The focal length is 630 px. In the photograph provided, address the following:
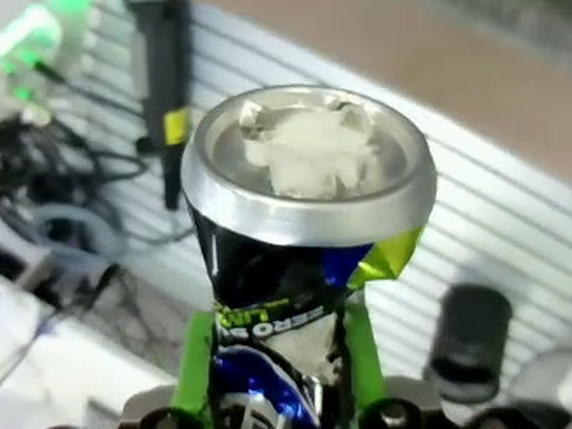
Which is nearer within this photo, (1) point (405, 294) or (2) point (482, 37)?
(2) point (482, 37)

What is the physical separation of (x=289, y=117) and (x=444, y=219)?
50.0 cm

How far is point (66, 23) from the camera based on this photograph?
0.595m

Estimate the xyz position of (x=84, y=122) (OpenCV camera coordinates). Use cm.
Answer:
(-22.1, -10.0, 67.1)

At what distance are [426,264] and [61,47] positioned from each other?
44.3 cm

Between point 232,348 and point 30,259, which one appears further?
point 30,259

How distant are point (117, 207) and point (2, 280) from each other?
21.4 cm

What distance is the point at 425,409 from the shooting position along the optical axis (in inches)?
4.43

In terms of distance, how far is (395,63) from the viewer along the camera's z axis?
0.362 meters

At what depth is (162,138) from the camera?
2.041 ft

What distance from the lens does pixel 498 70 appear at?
342mm

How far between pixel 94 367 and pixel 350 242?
2.670ft

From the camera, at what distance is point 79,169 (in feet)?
2.404

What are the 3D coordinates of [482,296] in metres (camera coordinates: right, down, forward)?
(0.204, 0.085, 0.639)

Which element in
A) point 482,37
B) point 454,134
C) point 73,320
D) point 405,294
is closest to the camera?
point 482,37

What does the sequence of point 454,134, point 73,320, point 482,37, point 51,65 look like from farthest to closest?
point 73,320 > point 51,65 > point 454,134 > point 482,37

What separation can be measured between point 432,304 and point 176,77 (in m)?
0.367

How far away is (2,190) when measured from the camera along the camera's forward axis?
80.5 centimetres

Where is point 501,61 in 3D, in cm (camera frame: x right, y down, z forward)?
(12.2, -8.4, 33.8)

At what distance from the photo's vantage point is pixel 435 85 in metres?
0.362

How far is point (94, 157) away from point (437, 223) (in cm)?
37.3

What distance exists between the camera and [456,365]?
64.8 cm

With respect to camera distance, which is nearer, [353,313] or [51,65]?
[353,313]
